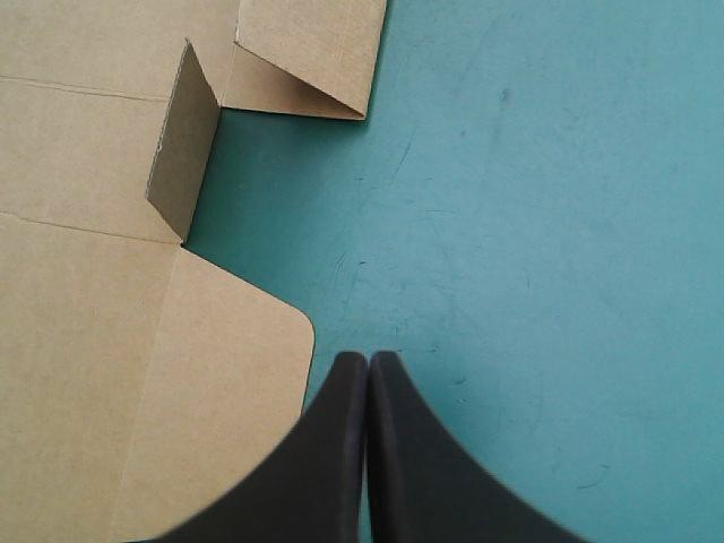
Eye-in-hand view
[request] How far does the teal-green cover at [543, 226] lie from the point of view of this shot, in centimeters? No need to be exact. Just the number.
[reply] 35
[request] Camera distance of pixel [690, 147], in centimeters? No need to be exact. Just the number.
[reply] 35
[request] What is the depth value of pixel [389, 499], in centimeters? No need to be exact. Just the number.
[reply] 7
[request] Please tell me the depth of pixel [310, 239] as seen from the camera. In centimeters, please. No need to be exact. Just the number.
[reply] 36
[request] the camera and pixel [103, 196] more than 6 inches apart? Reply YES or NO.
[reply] YES
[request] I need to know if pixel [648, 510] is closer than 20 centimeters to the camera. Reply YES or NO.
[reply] NO
